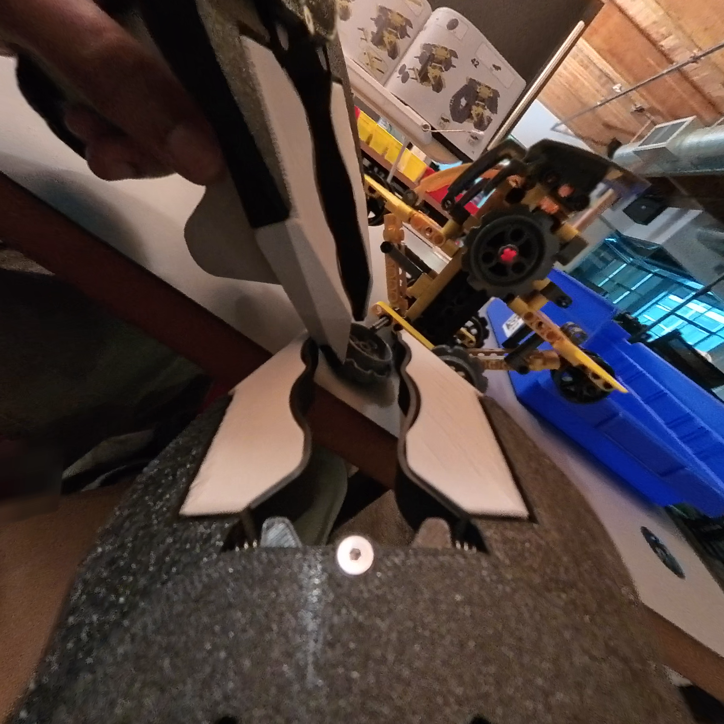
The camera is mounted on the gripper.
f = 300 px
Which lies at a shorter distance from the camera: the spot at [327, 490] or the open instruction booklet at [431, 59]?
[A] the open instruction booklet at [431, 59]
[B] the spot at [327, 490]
[B] the spot at [327, 490]
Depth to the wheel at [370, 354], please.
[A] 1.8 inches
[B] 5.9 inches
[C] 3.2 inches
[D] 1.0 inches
[B] 5.9 inches
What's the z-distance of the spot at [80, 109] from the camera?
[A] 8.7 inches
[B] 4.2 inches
[B] 4.2 inches
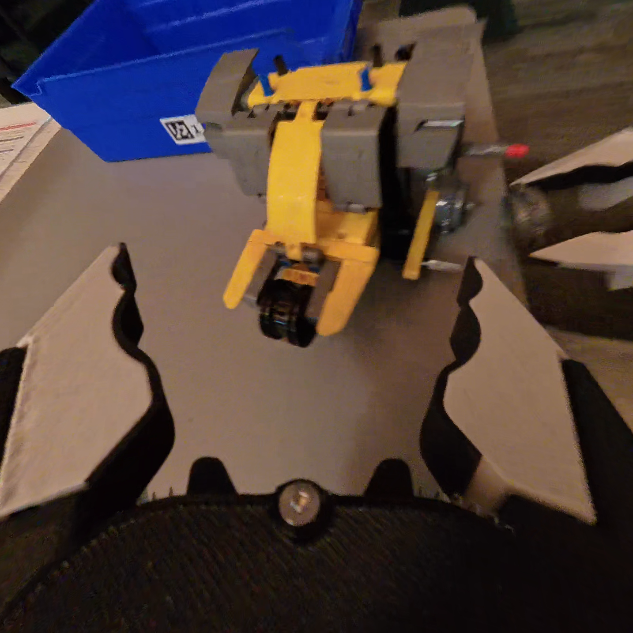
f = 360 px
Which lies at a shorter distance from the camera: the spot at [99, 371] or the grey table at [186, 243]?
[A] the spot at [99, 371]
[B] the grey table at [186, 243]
[A] the spot at [99, 371]
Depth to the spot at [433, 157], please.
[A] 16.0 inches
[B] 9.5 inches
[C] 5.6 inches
[C] 5.6 inches
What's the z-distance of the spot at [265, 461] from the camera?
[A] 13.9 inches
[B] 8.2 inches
[B] 8.2 inches
